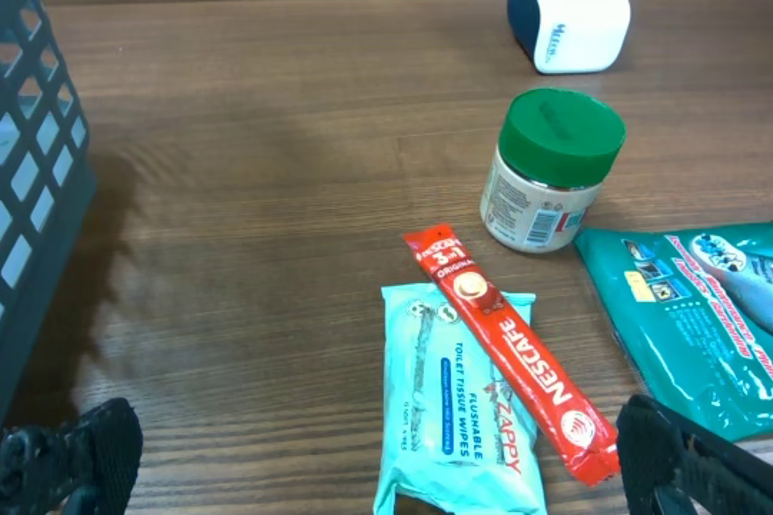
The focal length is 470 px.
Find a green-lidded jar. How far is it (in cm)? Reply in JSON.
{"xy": [561, 133], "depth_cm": 25.2}
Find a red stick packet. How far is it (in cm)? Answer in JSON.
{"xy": [577, 429], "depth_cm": 19.9}
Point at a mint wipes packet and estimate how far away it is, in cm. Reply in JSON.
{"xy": [460, 464], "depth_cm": 18.8}
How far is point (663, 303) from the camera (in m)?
0.263
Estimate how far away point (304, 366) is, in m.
0.251
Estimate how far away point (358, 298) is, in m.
0.281
